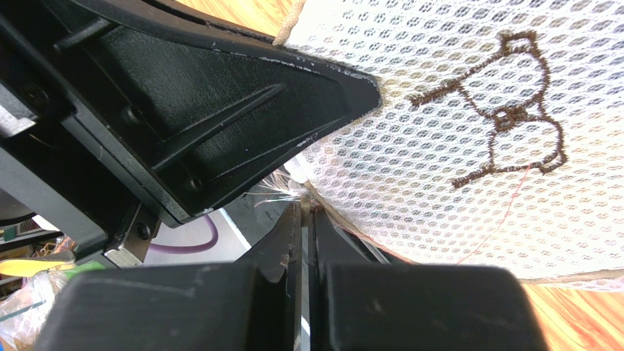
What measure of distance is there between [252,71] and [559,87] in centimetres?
10.5

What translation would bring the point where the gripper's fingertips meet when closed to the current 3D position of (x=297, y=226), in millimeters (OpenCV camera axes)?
(-3, 1, -39)

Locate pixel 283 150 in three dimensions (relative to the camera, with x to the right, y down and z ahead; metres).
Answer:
(-0.009, -0.009, 0.115)

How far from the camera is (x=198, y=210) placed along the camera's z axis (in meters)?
0.110

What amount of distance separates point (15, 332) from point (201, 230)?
14.88 inches

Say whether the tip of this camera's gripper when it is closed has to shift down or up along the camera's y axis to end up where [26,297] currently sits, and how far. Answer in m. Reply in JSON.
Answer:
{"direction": "down", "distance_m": 0.187}

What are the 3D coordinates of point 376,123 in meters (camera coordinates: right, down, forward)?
(0.027, -0.021, 0.126)

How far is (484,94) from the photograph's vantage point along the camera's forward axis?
11.4 centimetres

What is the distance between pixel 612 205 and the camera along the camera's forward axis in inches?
4.63

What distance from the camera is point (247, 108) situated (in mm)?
105

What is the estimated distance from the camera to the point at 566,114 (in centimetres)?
11.2

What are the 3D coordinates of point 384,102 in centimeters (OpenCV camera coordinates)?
(3.0, -2.8, 12.2)

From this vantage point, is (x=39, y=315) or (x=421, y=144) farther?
(x=39, y=315)

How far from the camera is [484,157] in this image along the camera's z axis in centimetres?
12.5

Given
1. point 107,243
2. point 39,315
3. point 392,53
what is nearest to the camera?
point 107,243

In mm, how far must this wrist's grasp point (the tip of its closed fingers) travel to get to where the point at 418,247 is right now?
56

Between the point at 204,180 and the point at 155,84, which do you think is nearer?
the point at 155,84

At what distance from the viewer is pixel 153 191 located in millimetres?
99

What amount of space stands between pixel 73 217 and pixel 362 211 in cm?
10.6

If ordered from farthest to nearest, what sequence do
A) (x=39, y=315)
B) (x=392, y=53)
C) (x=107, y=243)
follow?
(x=39, y=315) > (x=392, y=53) > (x=107, y=243)

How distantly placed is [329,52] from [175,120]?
59mm

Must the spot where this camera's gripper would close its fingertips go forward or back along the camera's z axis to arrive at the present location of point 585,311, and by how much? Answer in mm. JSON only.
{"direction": "forward", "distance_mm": 40}

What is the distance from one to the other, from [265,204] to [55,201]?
0.869 ft

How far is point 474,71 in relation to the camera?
0.364 ft

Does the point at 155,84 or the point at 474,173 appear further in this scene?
the point at 474,173

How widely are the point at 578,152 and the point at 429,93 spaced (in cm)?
6.0

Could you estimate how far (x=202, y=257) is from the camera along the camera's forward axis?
0.448 metres
